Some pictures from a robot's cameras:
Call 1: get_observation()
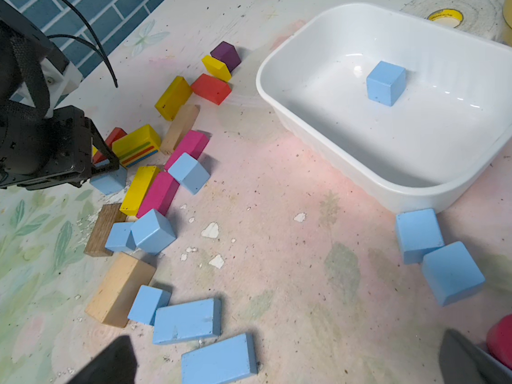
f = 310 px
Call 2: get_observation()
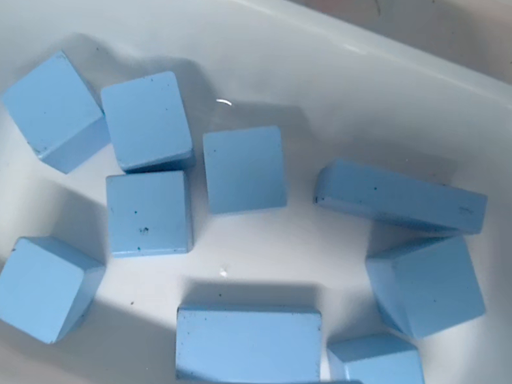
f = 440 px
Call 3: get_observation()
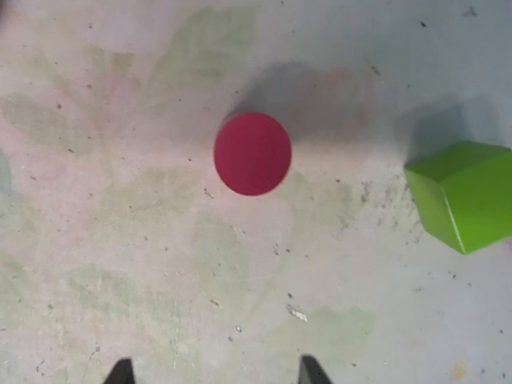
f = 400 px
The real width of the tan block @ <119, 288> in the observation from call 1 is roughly 3.7cm.
